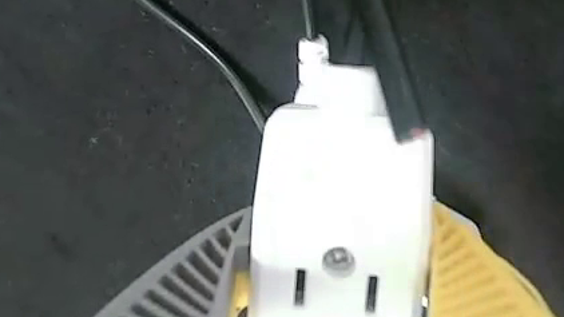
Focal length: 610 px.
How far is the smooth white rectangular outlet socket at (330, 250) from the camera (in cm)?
11.7
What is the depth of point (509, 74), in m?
0.198
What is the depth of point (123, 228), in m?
0.241
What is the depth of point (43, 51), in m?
0.227
